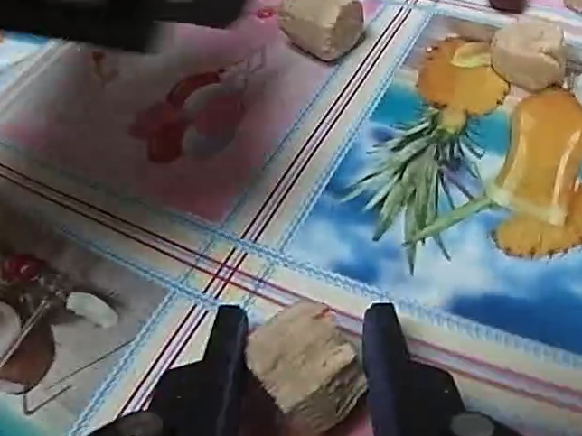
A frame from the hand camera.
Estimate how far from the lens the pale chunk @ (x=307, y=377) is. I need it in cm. around 10.4 cm
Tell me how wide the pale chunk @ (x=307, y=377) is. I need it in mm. around 26 mm
